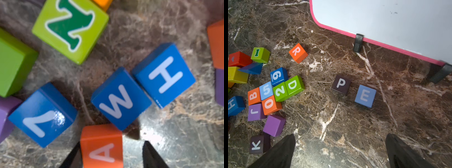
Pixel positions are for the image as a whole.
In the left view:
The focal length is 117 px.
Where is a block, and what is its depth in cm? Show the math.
Location: (102, 150)
Endpoints: (81, 150), (123, 145)
Apparent size = sqrt((123 - 81)**2 + (150 - 145)**2) = 42 px
Actual size ~ 3.0 cm
Distance from the camera = focal length * actual size / apparent size = 117 * 3.0 / 42 = 8.4 cm
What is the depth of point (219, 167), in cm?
11.9
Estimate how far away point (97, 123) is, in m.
0.095
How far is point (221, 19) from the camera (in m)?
0.083
